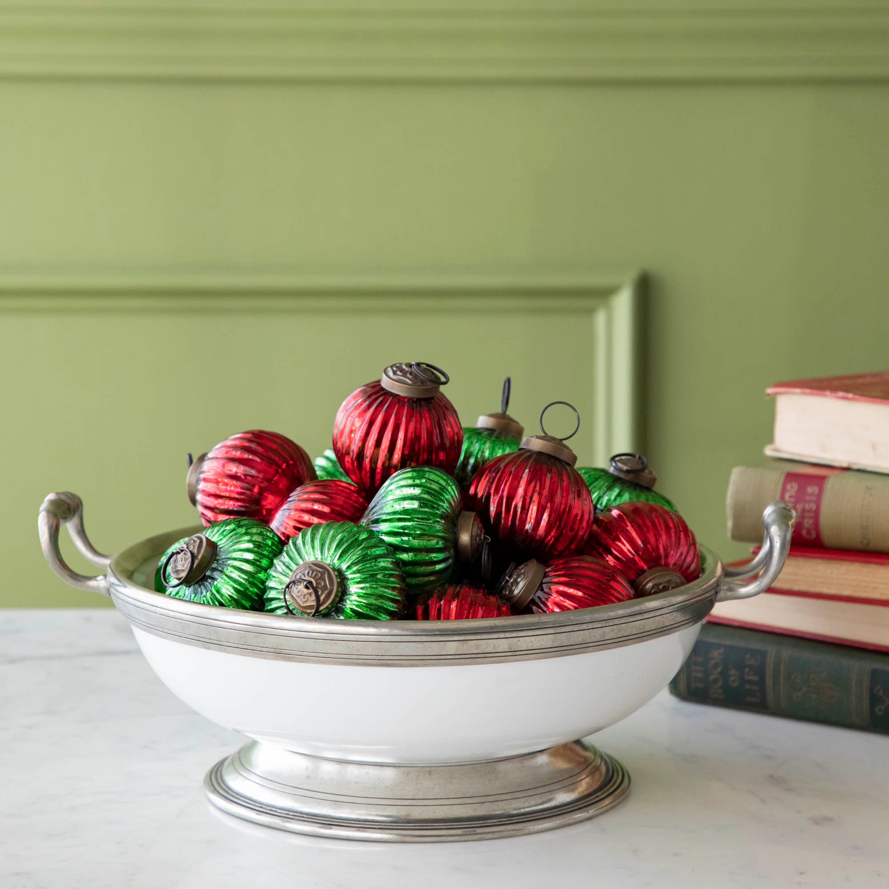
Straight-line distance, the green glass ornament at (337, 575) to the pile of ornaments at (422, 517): 5.9cm.
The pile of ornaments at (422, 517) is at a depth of 83.3cm.
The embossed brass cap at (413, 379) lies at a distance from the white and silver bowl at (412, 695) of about 19.4cm.
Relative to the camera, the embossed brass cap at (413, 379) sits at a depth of 90.2cm.
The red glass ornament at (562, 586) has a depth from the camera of 83.4cm.
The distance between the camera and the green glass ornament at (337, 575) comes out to 80.2cm.
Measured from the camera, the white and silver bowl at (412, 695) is 79.3cm away.
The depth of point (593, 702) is 82.9cm.
